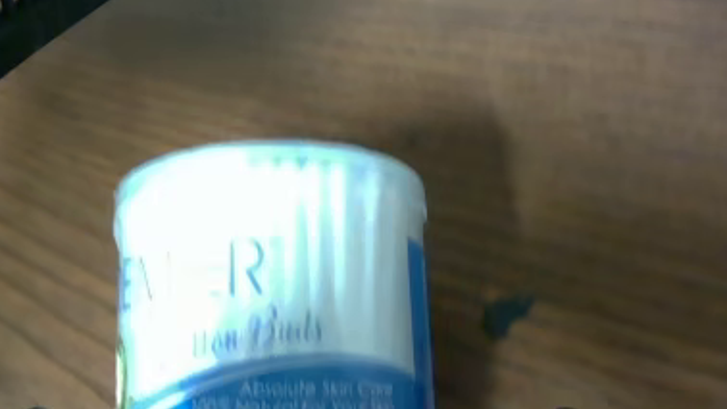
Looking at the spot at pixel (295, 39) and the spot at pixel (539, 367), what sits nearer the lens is the spot at pixel (539, 367).
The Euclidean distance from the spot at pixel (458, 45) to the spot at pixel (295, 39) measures 2 inches.
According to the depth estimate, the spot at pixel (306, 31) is 9 inches from the camera.
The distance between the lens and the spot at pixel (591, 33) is 8 inches.
